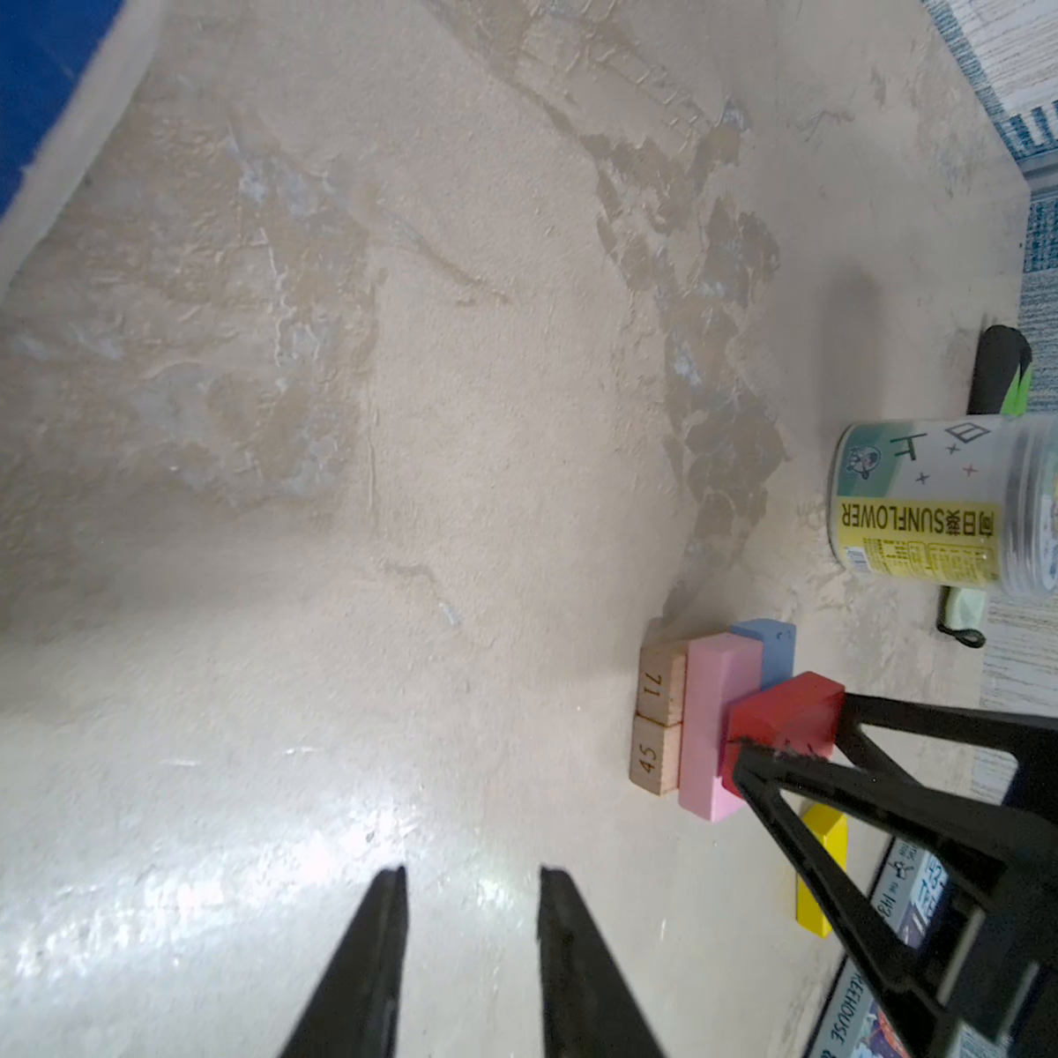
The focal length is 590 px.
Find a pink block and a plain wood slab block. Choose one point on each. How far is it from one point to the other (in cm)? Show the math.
Pink block: at (722, 670), depth ≈ 21.5 cm
Plain wood slab block: at (658, 740), depth ≈ 22.4 cm
Offset across the image ≈ 3.4 cm
Depth offset = 22.4 − 21.5 = 0.9 cm
Distance = √(offset across the image² + depth offset²) = √(3.4² + 0.9²) = 3.5 cm
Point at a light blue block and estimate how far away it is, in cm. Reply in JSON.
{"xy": [775, 633], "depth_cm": 23.8}
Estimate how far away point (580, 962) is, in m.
0.069
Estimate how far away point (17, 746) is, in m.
0.113
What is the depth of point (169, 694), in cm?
12.9
